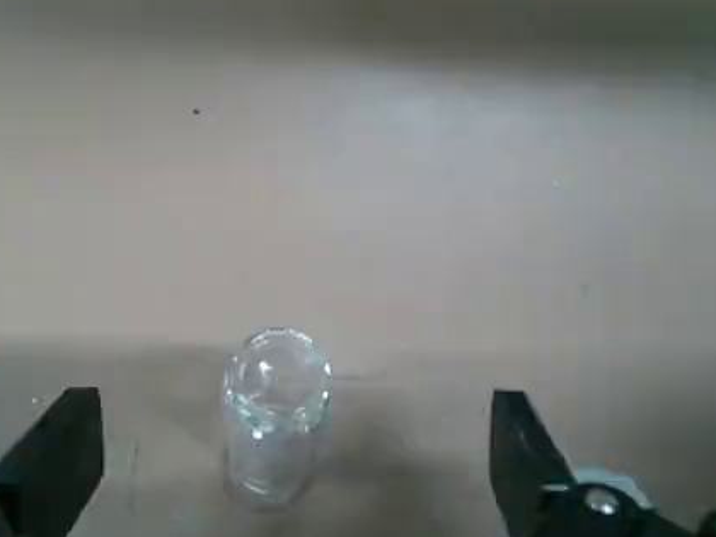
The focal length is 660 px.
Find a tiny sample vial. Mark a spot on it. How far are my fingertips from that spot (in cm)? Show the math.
Where the fingertips would meet: at (300, 399), depth ≈ 15.6 cm
Tiny sample vial: at (277, 381), depth ≈ 16.6 cm
Ahead = object depth - fingertip depth = 16.6 - 15.6 = 1.0 cm
Right of the fingertips ≈ -0.6 cm
Down from the fingertips ≈ -0.1 cm
Total distance = sqrt(ahead^2 + right^2 + down^2) = sqrt(1.0^2 + (-0.6)^2 + (-0.1)^2) = 1.2 cm
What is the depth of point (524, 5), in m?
0.34
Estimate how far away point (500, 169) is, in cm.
28.0
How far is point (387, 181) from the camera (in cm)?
27.1
